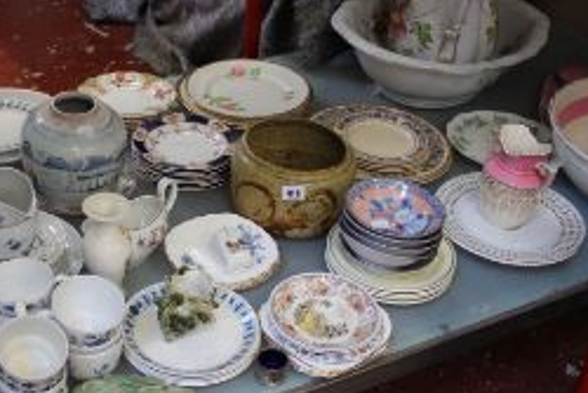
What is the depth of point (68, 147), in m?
1.405
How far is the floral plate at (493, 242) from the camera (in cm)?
150.5
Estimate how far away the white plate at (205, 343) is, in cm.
127.7
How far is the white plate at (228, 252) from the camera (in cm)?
143.1
